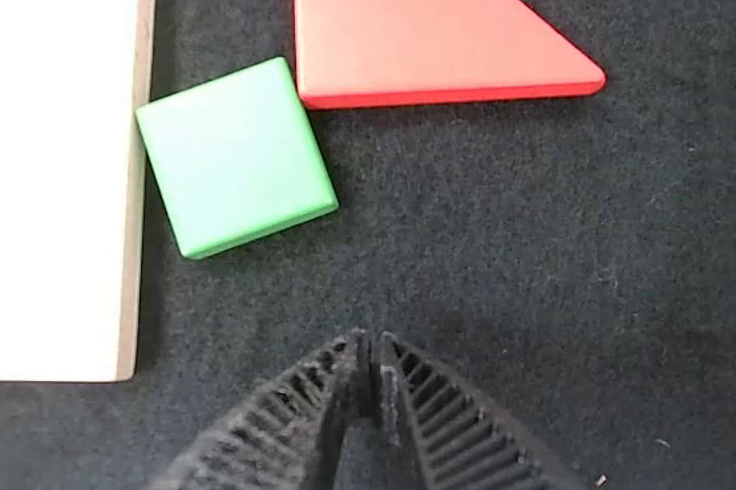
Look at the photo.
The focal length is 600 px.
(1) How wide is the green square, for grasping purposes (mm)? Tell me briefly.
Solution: Around 39 mm, I'd say.
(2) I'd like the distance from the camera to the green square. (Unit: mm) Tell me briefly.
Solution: Approximately 143 mm.
